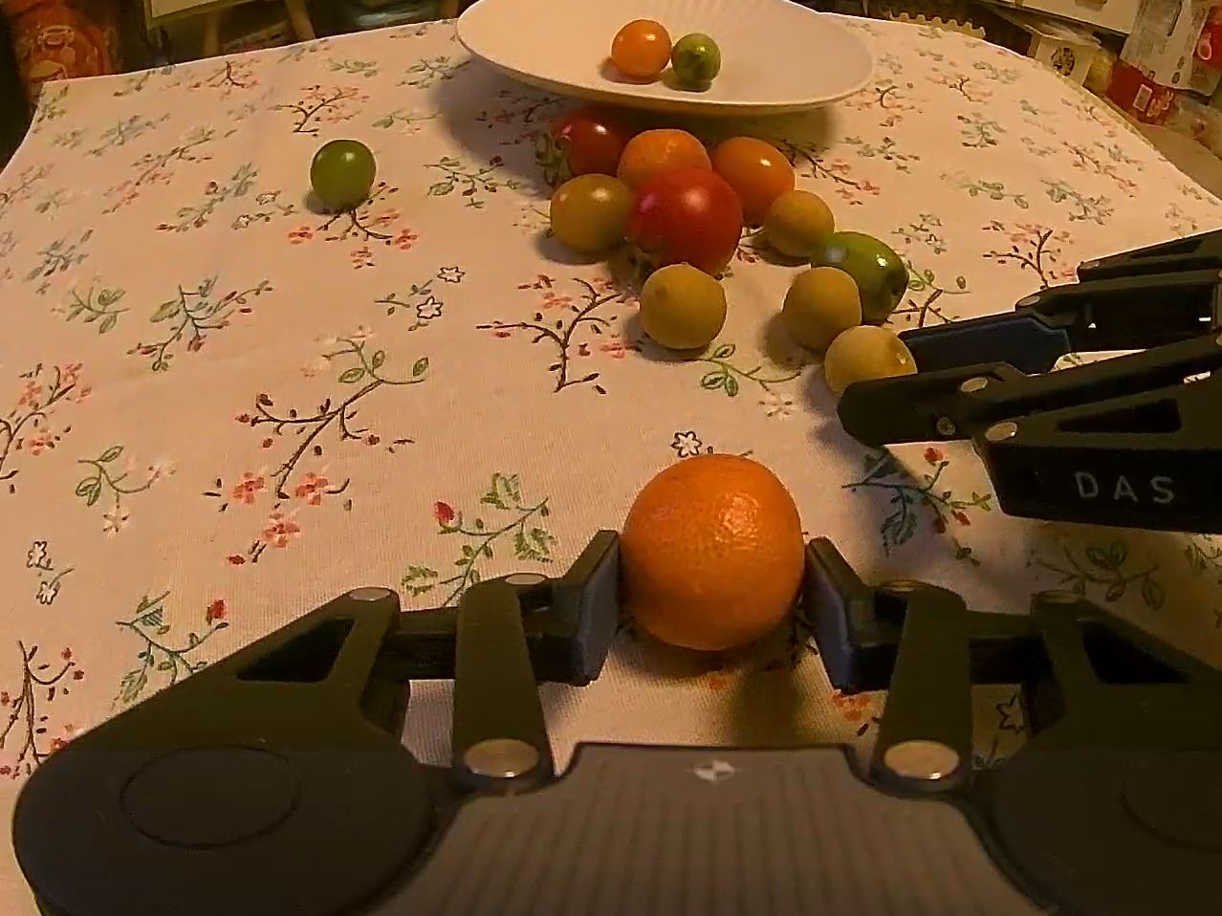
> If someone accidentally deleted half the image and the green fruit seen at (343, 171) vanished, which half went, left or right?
left
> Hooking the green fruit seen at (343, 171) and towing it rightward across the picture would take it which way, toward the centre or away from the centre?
toward the centre
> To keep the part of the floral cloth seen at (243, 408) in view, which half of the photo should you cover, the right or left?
right
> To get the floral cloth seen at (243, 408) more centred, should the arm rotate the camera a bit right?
no
